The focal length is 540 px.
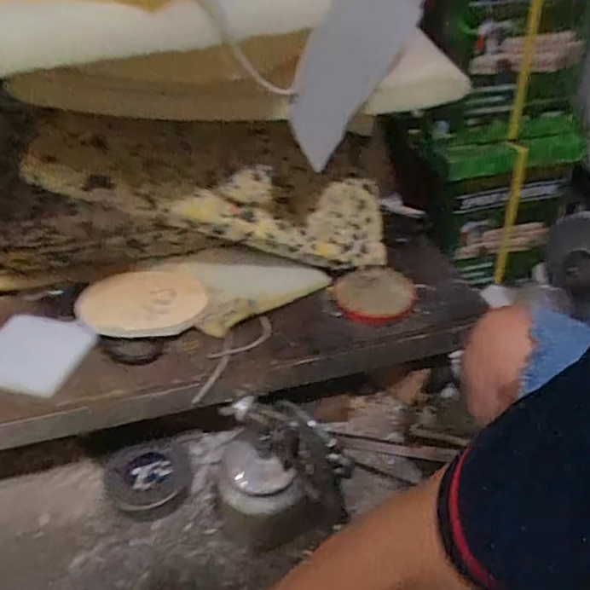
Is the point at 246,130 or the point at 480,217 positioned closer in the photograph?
the point at 246,130

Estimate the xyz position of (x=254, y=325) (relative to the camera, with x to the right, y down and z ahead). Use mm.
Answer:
(-50, 38, 671)

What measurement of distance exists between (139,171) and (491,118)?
1.793ft

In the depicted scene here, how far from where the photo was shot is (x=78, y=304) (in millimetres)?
685

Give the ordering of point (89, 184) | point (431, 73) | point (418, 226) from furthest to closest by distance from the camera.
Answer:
point (418, 226)
point (431, 73)
point (89, 184)

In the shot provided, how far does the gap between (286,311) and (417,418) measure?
26.0 cm

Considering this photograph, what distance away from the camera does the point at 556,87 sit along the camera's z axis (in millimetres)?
885

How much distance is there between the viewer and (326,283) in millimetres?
747

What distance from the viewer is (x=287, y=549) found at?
25.13 inches

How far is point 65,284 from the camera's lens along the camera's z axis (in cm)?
75.6

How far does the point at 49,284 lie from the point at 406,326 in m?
0.488

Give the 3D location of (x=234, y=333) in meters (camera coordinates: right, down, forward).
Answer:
(-0.074, 0.048, 0.663)

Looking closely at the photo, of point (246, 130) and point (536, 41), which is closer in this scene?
point (246, 130)

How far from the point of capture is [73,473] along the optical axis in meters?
0.733

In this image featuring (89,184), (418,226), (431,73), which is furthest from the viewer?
(418,226)

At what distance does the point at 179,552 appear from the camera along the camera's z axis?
2.087 feet

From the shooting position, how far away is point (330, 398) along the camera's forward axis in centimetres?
76.5

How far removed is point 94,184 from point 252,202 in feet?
0.635

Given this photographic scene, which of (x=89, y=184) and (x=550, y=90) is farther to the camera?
(x=550, y=90)

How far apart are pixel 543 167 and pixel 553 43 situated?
18.6 centimetres

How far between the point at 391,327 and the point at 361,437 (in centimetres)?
18.9

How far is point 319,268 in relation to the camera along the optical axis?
2.425 feet

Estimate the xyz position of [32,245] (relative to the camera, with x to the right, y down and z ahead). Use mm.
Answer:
(-338, -63, 695)
